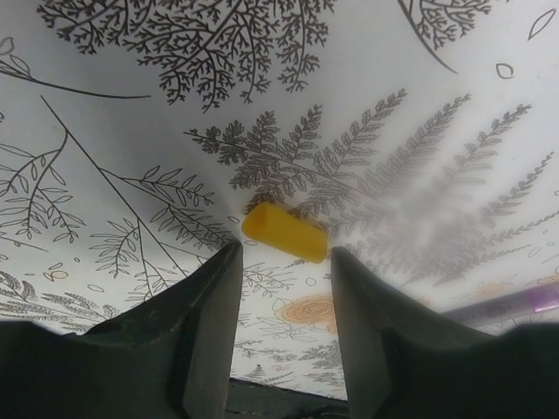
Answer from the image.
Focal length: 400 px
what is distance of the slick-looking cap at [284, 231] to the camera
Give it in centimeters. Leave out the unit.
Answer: 13.0
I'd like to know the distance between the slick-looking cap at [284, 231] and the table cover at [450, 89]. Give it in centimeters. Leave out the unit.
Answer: 6.4
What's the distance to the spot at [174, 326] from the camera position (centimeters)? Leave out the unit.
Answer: 7.5
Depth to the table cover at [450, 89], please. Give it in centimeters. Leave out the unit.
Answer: 9.7
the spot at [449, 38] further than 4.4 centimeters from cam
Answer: yes
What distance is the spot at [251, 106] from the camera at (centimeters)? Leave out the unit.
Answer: 9.5
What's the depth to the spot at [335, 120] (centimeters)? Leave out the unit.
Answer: 10.2
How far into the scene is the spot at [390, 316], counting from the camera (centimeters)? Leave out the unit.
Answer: 8.1
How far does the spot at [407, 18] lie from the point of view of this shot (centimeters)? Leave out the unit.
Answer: 8.1
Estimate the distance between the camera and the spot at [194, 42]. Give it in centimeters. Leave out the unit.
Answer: 8.1
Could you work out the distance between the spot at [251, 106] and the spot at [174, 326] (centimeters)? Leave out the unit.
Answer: 5.2
